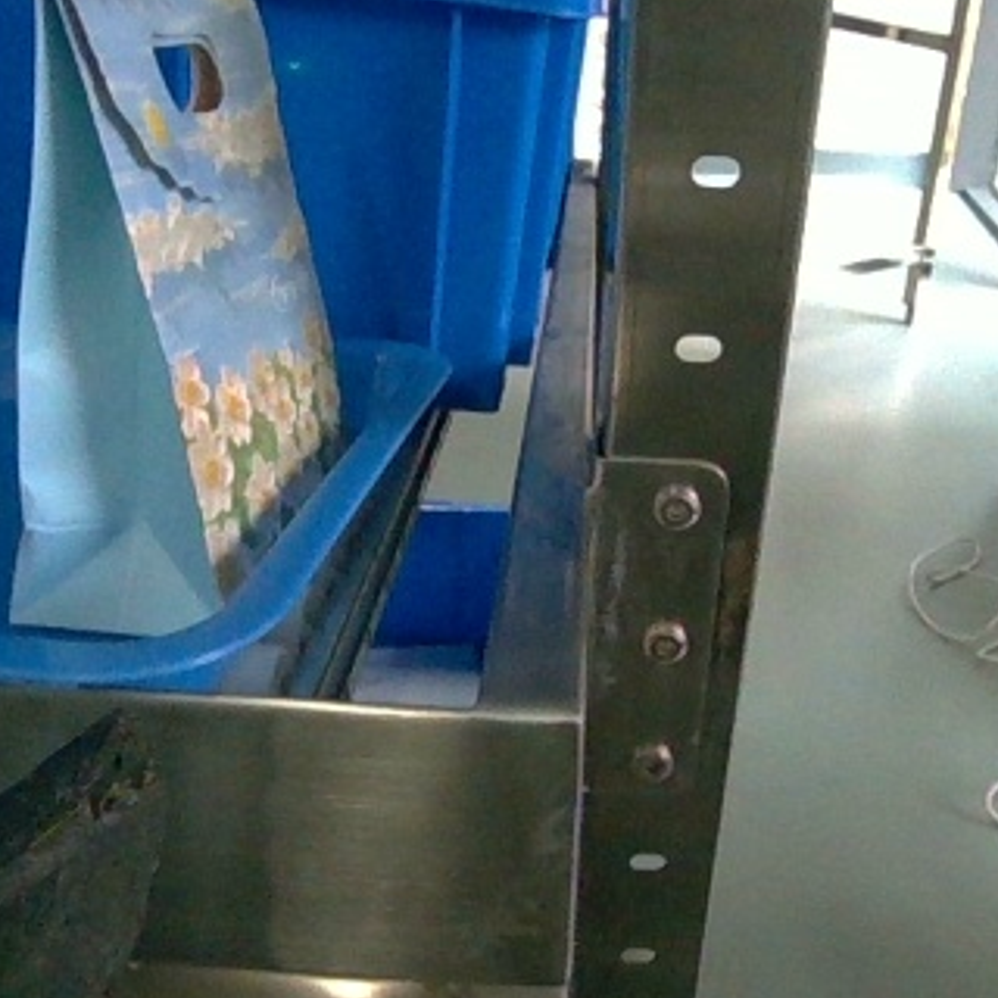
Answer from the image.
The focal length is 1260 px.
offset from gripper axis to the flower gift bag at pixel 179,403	left by 9.8 cm / down by 5.8 cm
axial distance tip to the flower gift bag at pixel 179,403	17.8 cm
